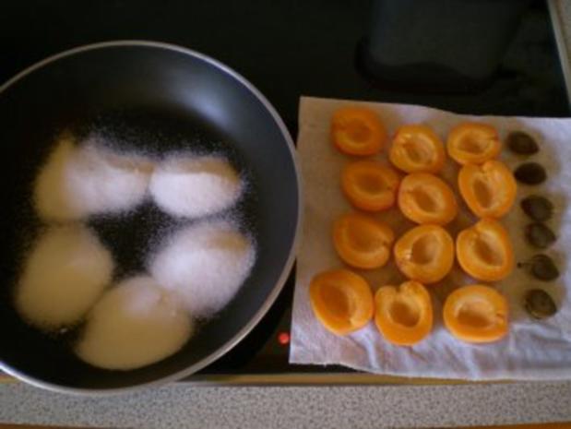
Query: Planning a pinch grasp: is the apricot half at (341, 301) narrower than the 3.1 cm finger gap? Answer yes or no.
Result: No
